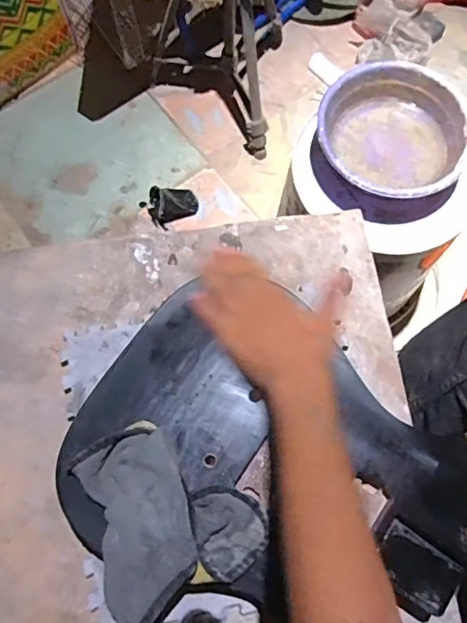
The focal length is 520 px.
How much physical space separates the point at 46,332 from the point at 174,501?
25.4 cm

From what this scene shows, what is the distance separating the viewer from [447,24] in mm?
1236

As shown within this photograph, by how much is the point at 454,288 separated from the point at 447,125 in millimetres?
467

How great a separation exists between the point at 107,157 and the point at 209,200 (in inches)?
9.55

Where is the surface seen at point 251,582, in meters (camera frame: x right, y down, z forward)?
(0.015, 0.240, 0.447)

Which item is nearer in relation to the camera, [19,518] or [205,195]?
[19,518]

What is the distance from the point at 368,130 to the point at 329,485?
0.545 m

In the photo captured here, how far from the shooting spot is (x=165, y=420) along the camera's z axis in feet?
1.576

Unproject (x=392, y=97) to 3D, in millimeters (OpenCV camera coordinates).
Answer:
(221, -297, 733)

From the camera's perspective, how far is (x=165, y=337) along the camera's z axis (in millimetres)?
517

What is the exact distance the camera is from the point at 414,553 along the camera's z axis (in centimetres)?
46.3

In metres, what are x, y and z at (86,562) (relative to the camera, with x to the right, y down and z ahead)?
(-0.143, 0.245, 0.494)

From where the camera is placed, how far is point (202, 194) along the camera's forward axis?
3.612 ft

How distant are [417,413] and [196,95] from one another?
0.879 metres

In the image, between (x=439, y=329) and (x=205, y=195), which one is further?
(x=205, y=195)

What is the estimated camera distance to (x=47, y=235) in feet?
3.501

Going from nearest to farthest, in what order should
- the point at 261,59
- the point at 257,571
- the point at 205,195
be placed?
1. the point at 257,571
2. the point at 205,195
3. the point at 261,59

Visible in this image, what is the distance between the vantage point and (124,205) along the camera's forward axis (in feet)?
3.580

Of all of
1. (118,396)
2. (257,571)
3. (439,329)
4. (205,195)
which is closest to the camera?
(257,571)

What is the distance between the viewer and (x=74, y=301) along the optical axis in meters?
0.583

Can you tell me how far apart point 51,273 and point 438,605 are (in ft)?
1.680

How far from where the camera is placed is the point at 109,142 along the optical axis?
1132mm
